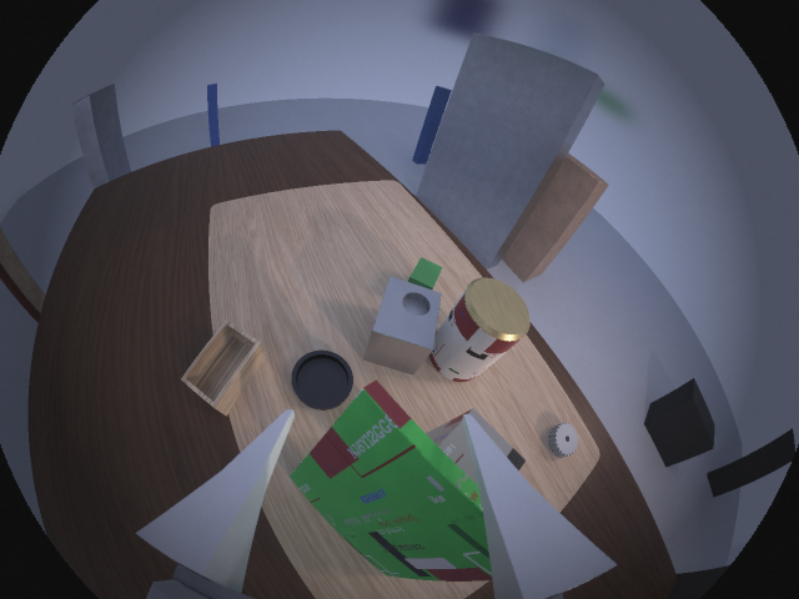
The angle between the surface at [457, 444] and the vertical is 90°.
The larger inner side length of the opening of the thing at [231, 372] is 7 cm.
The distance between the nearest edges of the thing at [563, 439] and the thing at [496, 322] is 13 cm.
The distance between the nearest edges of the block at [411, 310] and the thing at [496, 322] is 1 cm.
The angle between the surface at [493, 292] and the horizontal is 0°.
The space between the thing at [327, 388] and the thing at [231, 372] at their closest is 4 cm.
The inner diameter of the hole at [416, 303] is 3 cm.
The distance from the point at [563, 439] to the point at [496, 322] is 21 cm.
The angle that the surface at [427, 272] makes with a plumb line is 90°.
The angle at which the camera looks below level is 50°.
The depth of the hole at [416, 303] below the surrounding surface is 1 cm.
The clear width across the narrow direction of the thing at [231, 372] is 4 cm.
